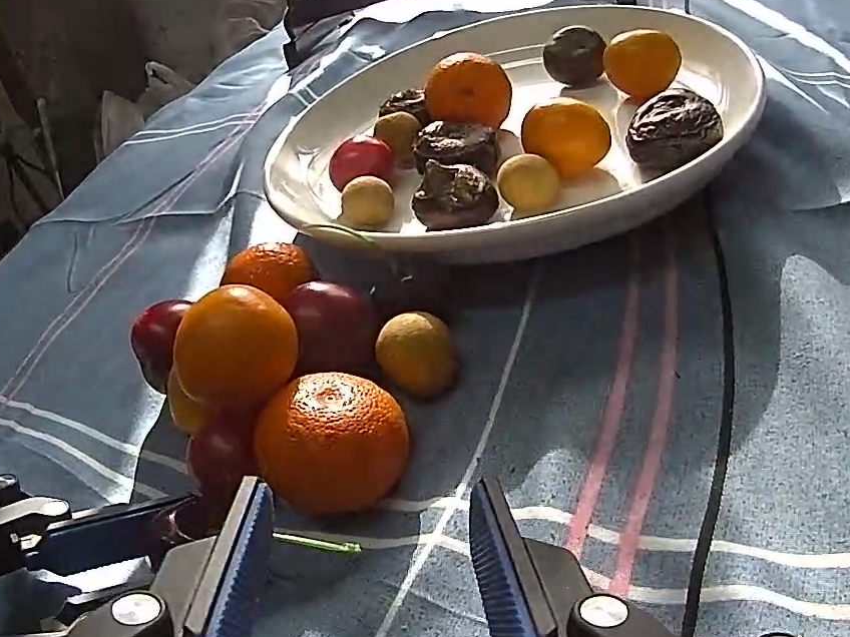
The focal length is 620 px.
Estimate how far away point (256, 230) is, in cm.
31.9
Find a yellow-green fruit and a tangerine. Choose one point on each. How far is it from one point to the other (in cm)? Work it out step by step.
Yellow-green fruit: at (416, 355), depth ≈ 19.4 cm
Tangerine: at (332, 436), depth ≈ 16.5 cm
Offset across the image ≈ 3.2 cm
Depth offset = 19.4 - 16.5 = 2.9 cm
Straight-line distance = sqrt(offset across the image^2 + depth offset^2) = sqrt(3.2^2 + 2.9^2) = 4.3 cm
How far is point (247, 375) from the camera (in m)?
0.178
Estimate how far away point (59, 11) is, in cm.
140.2
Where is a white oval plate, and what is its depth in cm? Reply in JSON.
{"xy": [610, 200], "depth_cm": 18.8}
